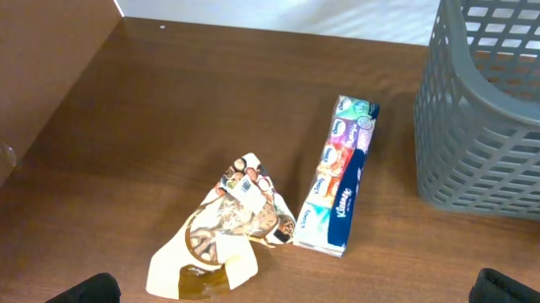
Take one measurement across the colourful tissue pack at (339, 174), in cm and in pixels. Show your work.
Physical span: about 6.4 cm
Edge pixels: (317, 169), (359, 180)
Span in pixels = sqrt((359 - 317)^2 + (180 - 169)^2) = 43 px
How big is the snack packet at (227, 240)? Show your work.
Physical span: about 19.1 cm
Edge pixels: (178, 298), (273, 188)
Span in pixels = sqrt((273 - 178)^2 + (298 - 188)^2) = 145 px
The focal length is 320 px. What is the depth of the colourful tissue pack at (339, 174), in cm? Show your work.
Depth = focal length * physical span / span in pixels = 320 * 6.4 / 43 = 47.6 cm
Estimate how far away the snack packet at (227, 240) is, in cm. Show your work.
Depth = focal length * physical span / span in pixels = 320 * 19.1 / 145 = 42.2 cm
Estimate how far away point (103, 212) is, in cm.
50.6
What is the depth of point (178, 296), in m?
0.40
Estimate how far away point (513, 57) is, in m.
0.49
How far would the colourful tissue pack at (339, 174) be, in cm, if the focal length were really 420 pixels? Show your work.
Depth = focal length * physical span / span in pixels = 420 * 6.4 / 43 = 62.5 cm
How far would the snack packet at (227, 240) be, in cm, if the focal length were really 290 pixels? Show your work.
Depth = focal length * physical span / span in pixels = 290 * 19.1 / 145 = 38.2 cm
